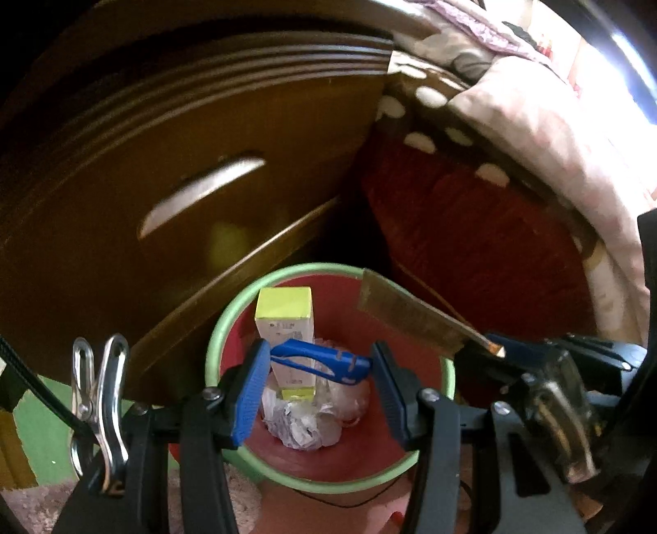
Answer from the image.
Euclidean the green-rimmed bin at [214, 349]–the wooden cabinet at [122, 164]: 18cm
camera depth of the green-rimmed bin at [214, 349]: 21cm
camera-to-wooden cabinet at [122, 164] distance: 8cm
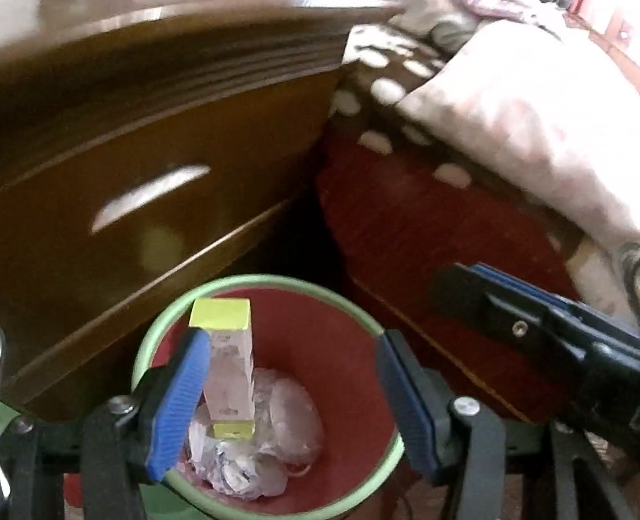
Euclidean the red cover at [421, 218]–the pale pink blanket at [537, 137]: 15cm
camera depth of the red cover at [421, 218]: 34cm
camera-to-pale pink blanket at [537, 137] distance: 21cm
